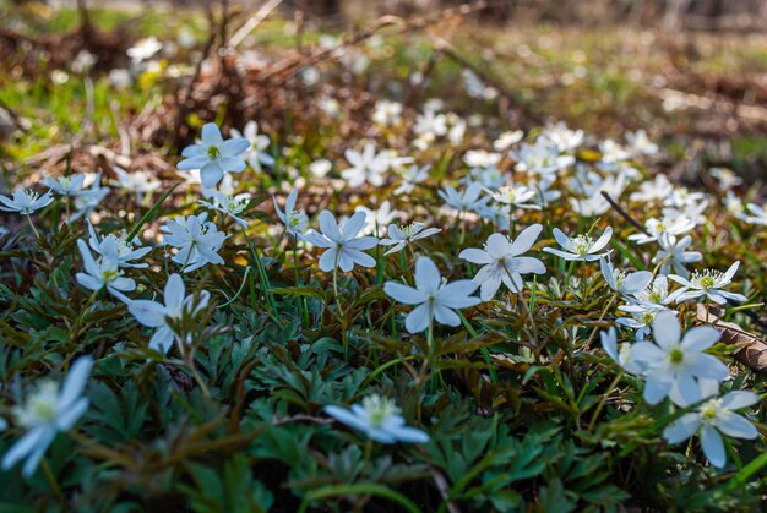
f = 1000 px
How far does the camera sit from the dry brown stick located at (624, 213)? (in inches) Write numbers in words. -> twenty-five inches
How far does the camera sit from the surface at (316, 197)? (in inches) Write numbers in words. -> thirty-two inches
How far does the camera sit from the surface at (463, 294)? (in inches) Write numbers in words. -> eighteen inches
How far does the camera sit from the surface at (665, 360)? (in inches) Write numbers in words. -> seventeen inches
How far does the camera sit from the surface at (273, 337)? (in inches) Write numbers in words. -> twenty-one inches
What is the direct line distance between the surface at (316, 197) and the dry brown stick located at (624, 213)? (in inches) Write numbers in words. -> ten inches
